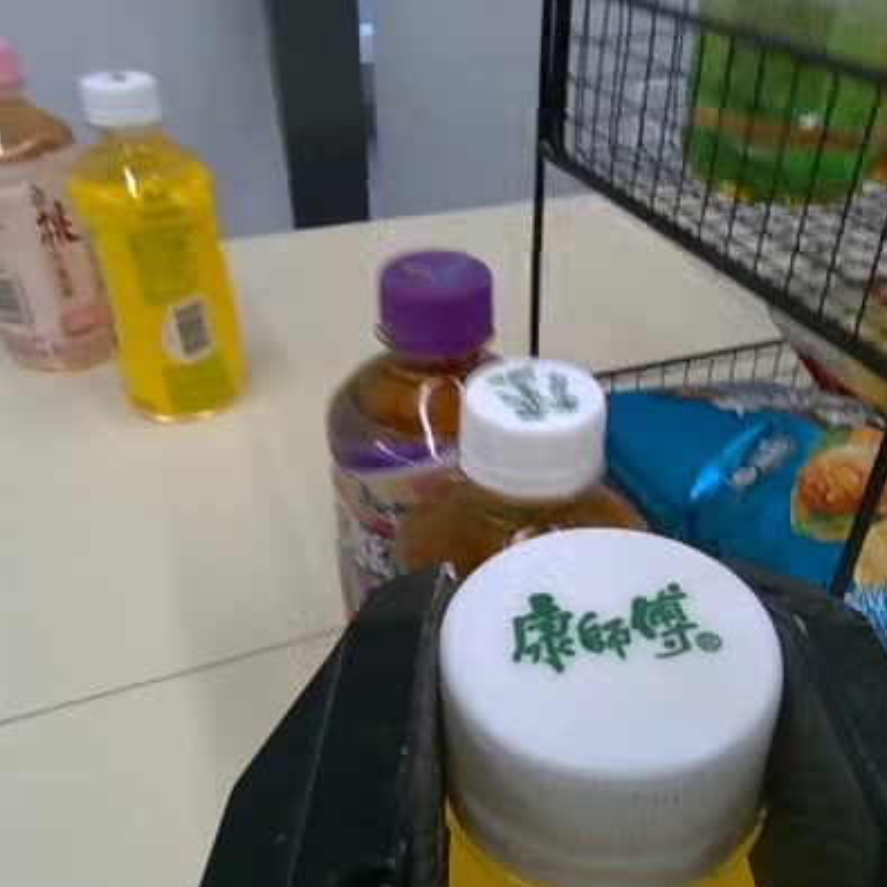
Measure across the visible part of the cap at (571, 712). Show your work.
Physical size ≈ 2.8 cm
Endpoints: (443, 712), (775, 712)
Apparent size = 775 - 443 = 332 px
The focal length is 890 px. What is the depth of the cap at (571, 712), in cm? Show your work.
Depth = focal length · physical size / apparent size = 890 · 2.8 / 332 = 7.5 cm
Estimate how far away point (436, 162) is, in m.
0.77
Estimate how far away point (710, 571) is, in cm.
8.4
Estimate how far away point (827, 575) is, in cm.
25.3
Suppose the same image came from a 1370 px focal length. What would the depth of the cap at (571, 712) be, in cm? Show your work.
Depth = focal length · physical size / apparent size = 1370 · 2.8 / 332 = 11.6 cm
